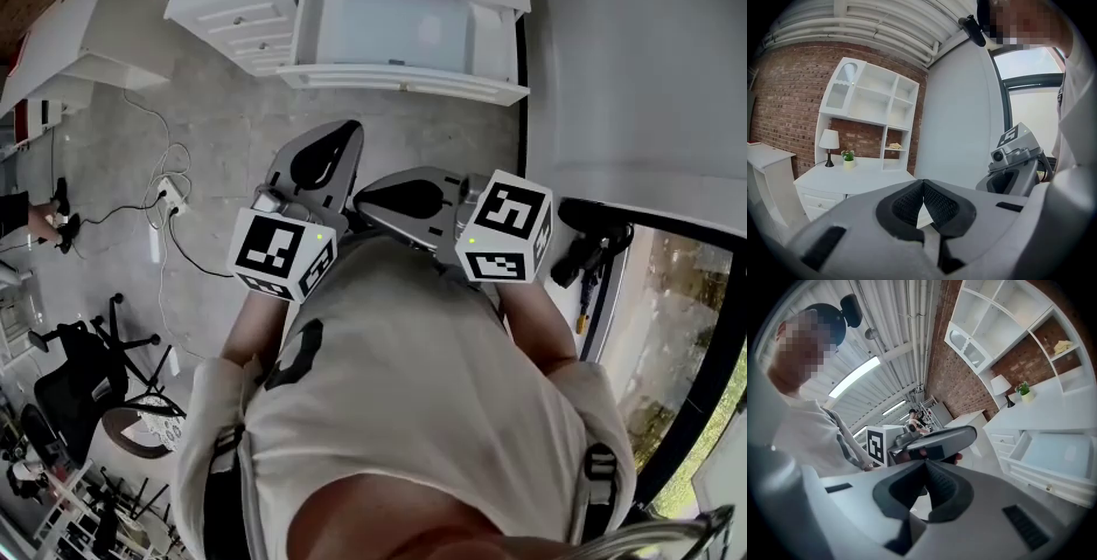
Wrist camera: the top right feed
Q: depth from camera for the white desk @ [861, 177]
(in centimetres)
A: 58.7 centimetres
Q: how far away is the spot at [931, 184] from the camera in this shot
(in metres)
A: 0.089 metres
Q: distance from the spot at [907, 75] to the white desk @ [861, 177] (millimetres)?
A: 1652 millimetres
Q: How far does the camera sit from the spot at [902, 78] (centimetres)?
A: 91.2 centimetres
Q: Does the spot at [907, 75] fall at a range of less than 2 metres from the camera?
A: Yes
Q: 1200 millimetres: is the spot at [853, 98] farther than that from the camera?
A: No
